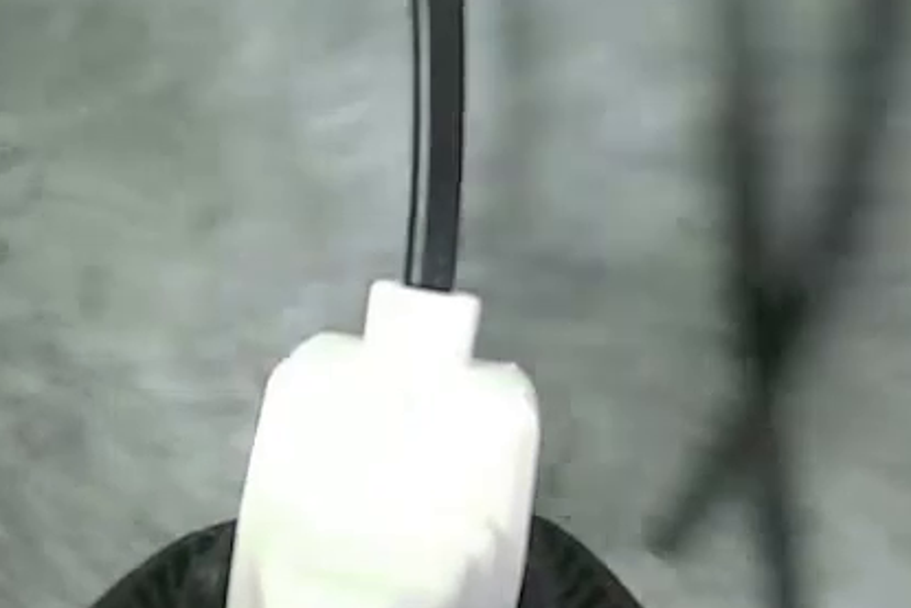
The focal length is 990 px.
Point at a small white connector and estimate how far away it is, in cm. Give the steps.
Position in the image: (391, 468)
Edges: (240, 520), (520, 576)
Size in pixels = sqrt((520 - 240)^2 + (576 - 520)^2) = 286 px
Actual size ≈ 3.3 cm
Depth = focal length * actual size / size in pixels = 990 * 3.3 / 286 = 11.4 cm
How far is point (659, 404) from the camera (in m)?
0.147
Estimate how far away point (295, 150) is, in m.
0.139
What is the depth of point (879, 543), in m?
0.149
